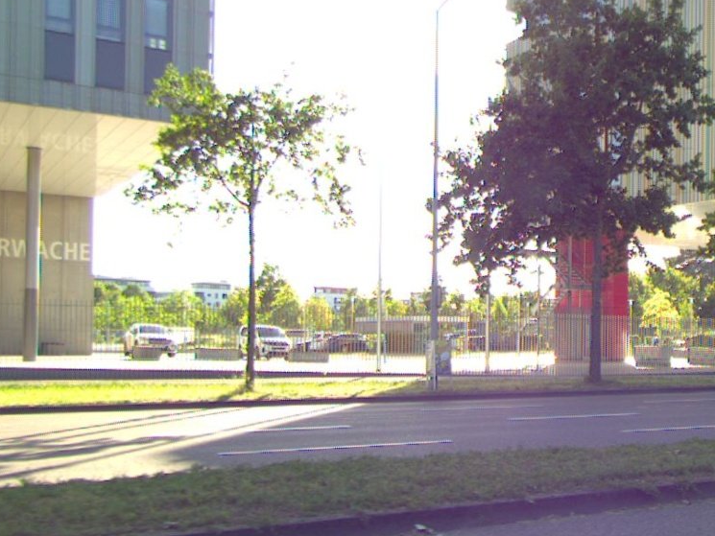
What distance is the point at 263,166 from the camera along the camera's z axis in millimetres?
22584

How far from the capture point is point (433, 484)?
22.8 ft

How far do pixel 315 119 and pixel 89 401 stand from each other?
8.00 m

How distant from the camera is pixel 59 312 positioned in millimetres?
44682

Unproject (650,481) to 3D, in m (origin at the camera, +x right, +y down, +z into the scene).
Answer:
(2.38, 1.67, 7.37)

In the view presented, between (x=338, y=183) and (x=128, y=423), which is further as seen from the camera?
(x=338, y=183)

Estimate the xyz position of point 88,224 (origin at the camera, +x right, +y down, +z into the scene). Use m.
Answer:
(-12.02, -1.84, 45.50)

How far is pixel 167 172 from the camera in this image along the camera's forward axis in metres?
23.0

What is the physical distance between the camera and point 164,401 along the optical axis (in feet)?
65.4

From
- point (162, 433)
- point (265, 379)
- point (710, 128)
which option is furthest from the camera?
point (710, 128)

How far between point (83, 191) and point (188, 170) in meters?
24.2

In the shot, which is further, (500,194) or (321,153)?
(500,194)

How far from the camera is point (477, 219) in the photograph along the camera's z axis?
27.5 metres

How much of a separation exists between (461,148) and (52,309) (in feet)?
82.7

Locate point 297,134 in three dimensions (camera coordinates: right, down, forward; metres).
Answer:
(-1.38, -3.07, 23.35)

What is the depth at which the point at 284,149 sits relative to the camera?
75.6ft

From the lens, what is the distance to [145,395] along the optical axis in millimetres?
19930

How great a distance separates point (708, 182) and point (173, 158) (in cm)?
1926

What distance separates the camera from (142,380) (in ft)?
77.5

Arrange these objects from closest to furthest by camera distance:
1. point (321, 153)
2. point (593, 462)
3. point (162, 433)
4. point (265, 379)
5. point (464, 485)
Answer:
point (464, 485) < point (593, 462) < point (162, 433) < point (321, 153) < point (265, 379)

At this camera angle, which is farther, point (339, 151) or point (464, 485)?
point (339, 151)

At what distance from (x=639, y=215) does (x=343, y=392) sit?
512 inches

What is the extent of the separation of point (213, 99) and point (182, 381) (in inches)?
261
